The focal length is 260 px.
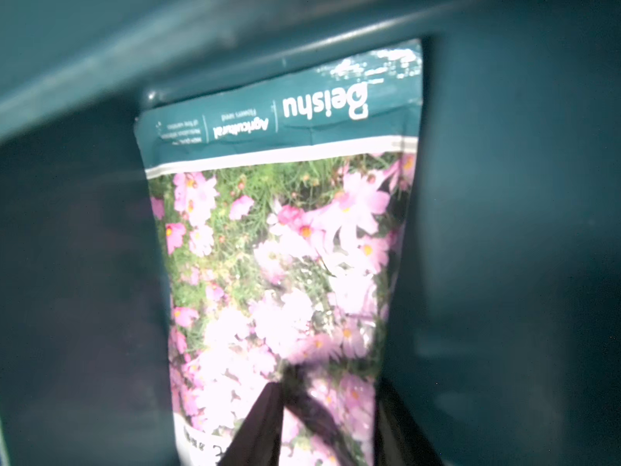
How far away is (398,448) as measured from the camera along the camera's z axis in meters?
0.06

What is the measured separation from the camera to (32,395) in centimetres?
8.2

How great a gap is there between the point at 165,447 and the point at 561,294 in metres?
0.16

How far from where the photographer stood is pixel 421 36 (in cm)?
6.9

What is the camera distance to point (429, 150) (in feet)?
0.25

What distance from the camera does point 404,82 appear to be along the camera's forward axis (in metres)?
0.07

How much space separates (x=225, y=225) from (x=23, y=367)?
0.231 ft

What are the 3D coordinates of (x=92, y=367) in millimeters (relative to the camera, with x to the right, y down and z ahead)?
(-78, 45, 96)

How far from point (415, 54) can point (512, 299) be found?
0.07m

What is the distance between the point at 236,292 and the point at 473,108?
91mm

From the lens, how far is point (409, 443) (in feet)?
0.20

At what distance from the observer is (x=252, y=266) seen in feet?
0.30

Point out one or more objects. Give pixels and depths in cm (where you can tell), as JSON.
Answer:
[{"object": "purple-bloom seed bag", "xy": [278, 262], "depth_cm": 8.6}, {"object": "open drawer", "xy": [508, 242]}]

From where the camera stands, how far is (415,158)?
0.243 feet

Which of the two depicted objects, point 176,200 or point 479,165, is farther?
point 176,200

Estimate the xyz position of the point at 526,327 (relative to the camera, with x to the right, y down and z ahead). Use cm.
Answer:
(6.4, 2.6, 7.4)
